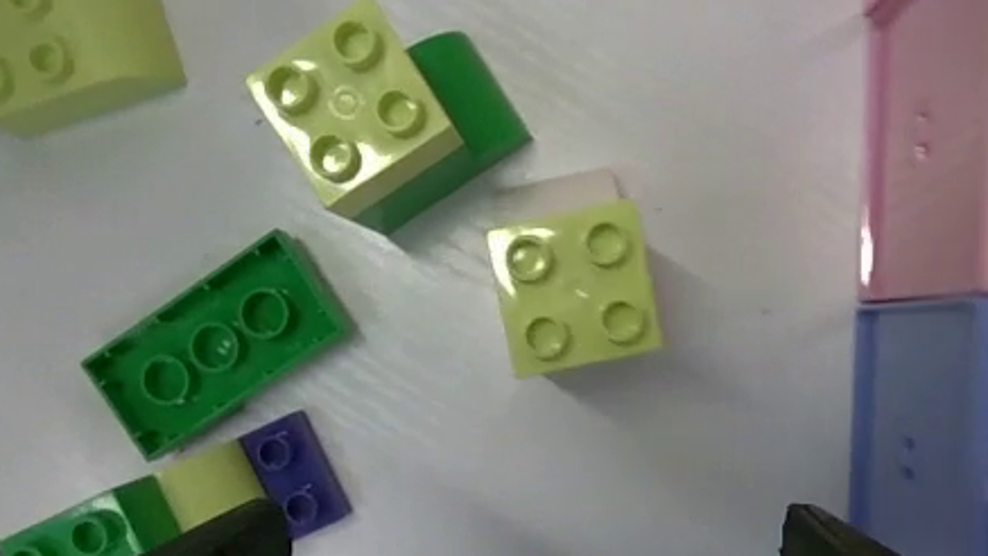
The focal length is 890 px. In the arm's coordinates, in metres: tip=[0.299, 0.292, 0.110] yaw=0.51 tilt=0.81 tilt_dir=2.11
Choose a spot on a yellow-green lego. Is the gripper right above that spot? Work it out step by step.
Yellow-green lego: pixel (59, 41)
Going straight down, the gripper lands at: (558, 457)
Offset right in the picture ≈ -0.119 m
Offset up in the picture ≈ 0.104 m
Picture right, in the arm's axes = (cos(yaw), sin(yaw)) = (cos(0.51), sin(0.51)) = (0.873, 0.488)
Picture up, in the arm's axes = (-sin(yaw), cos(yaw)) = (-0.488, 0.873)
Move = offset right × picture right + offset up × picture up = -0.119 × (0.873, 0.488) + 0.104 × (-0.488, 0.873) = (-0.155, 0.033) m
Goal = tip + move = (0.299, 0.292) + (-0.155, 0.033) = (0.144, 0.325) m
Distance to move = √((-0.155)² + 0.033²) = 0.158 m
Lined up (within 0.02 m)? 0.158 ≥ 0.02, so no
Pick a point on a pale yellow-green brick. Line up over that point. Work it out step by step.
Pale yellow-green brick: pixel (211, 482)
Going straight down, the gripper lands at: (558, 457)
Offset right in the picture ≈ -0.086 m
Offset up in the picture ≈ -0.004 m
Picture right, in the arm's axes = (cos(yaw), sin(yaw)) = (cos(0.51), sin(0.51)) = (0.873, 0.488)
Picture up, in the arm's axes = (-sin(yaw), cos(yaw)) = (-0.488, 0.873)
Move = offset right × picture right + offset up × picture up = -0.086 × (0.873, 0.488) + (-0.004) × (-0.488, 0.873) = (-0.073, -0.045) m
Goal = tip + move = (0.299, 0.292) + (-0.073, -0.045) = (0.226, 0.247) m
Distance to move = √((-0.073)² + (-0.045)²) = 0.086 m
Lined up before the move (within 0.02 m)? 0.086 ≥ 0.02, so no
